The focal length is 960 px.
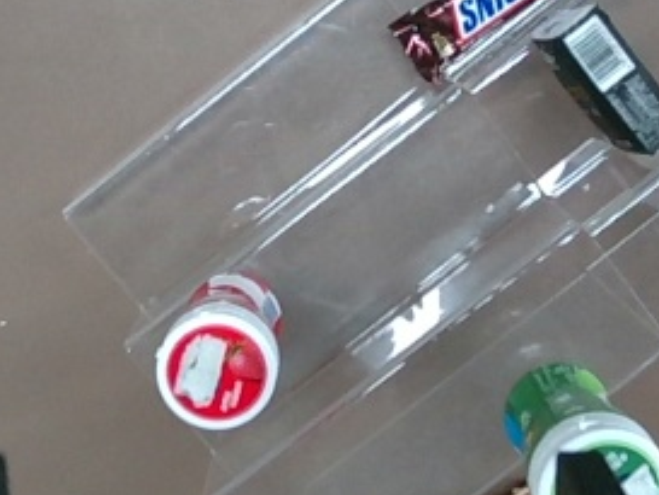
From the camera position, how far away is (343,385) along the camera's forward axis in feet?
1.967

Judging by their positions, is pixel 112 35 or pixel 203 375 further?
pixel 112 35

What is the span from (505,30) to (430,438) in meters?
0.222

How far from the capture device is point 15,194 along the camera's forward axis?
1.936ft

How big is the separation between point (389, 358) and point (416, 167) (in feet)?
0.410

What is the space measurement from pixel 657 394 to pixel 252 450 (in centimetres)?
25.9

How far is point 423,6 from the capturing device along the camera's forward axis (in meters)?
0.511

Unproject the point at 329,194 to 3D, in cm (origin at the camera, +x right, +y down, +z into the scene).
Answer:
(0.0, -3.3, 58.4)

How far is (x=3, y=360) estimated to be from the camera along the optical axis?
612 millimetres

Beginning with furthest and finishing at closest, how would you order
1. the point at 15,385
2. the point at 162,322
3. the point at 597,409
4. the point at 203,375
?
the point at 15,385, the point at 162,322, the point at 203,375, the point at 597,409

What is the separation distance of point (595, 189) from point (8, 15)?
14.31 inches

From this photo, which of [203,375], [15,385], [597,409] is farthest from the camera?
[15,385]

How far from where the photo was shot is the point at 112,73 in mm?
575

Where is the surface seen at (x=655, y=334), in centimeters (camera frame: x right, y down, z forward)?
(15.3, 4.0, 45.4)

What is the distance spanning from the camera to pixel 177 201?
0.587 m

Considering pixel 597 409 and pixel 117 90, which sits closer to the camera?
pixel 597 409

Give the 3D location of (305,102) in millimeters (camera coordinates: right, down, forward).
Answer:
(-14, -87, 574)

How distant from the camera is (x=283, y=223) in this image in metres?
0.588

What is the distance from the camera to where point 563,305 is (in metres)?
0.463

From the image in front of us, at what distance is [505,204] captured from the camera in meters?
0.591

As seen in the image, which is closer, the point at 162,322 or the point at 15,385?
the point at 162,322

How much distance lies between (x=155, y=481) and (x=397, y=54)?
30.8 centimetres

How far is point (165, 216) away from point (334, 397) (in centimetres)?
15.1
